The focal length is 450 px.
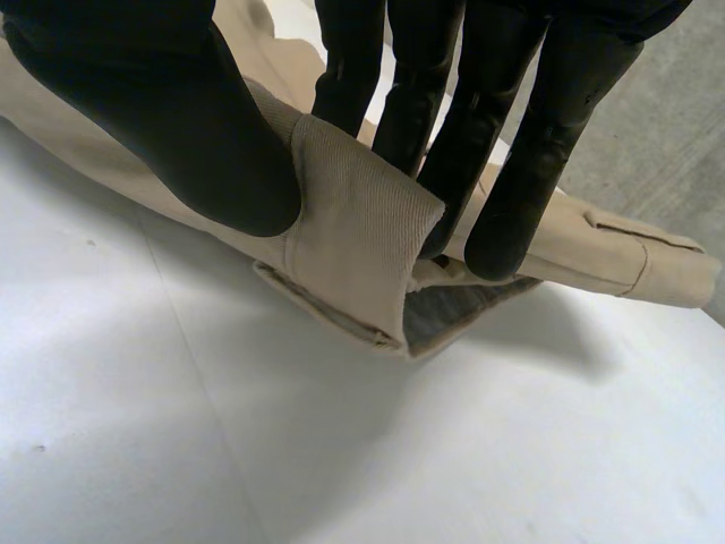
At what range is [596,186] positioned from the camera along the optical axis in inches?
22.08

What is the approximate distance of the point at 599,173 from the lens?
0.558 m

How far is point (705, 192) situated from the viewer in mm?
480

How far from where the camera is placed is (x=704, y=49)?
1.556 feet

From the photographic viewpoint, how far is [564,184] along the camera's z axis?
1.935ft

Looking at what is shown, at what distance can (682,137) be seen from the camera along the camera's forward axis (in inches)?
19.39

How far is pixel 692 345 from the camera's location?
0.382 metres

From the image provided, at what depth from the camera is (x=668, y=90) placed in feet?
1.636

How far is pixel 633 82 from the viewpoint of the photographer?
1.717 ft
